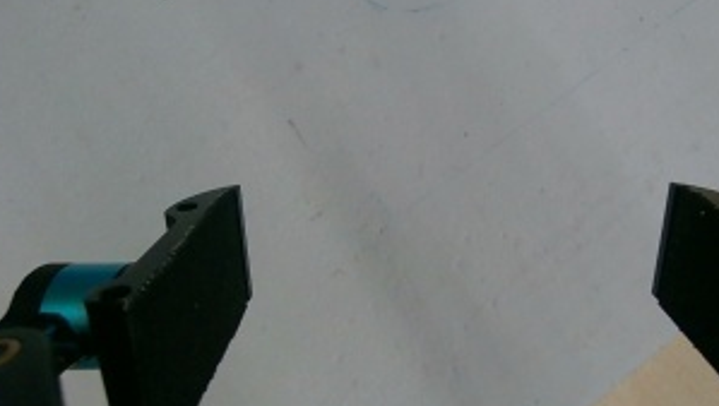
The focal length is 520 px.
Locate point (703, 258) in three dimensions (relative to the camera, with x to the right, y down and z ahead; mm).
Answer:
(59, 10, 86)

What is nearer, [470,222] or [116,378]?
[116,378]

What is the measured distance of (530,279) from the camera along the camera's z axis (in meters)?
0.24

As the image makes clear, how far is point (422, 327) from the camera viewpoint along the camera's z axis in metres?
0.23

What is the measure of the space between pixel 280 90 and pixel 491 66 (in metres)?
0.10

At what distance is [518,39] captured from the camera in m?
0.25

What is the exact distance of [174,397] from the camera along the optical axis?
0.07 m

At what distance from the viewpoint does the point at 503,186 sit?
0.795ft

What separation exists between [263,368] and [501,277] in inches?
4.46

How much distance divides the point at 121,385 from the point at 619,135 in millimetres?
244

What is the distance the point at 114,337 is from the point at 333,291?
0.17 metres

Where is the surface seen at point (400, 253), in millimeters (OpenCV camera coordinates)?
(19, 23, 238)

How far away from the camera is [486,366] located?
0.23 meters

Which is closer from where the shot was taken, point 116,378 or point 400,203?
point 116,378

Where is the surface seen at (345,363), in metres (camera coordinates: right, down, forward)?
(-0.006, 0.071, 0.233)

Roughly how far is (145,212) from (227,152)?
44mm

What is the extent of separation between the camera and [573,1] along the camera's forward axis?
9.96 inches

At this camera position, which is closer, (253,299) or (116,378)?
(116,378)

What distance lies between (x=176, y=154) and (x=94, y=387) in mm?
105

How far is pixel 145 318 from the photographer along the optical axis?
2.70 inches

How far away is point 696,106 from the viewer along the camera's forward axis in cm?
24.9
